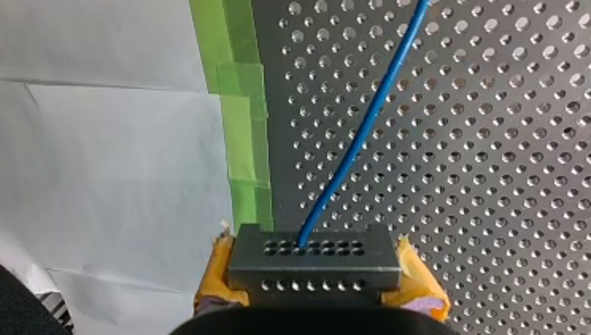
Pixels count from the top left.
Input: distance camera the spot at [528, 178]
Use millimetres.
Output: 378 mm
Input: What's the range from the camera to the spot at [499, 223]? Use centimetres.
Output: 40.0 cm
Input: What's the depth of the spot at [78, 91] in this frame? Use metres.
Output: 0.449 m
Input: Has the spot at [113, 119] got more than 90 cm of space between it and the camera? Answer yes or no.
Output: no
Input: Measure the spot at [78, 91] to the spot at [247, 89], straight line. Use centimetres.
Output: 16.5 cm
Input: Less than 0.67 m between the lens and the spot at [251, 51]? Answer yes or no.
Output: yes
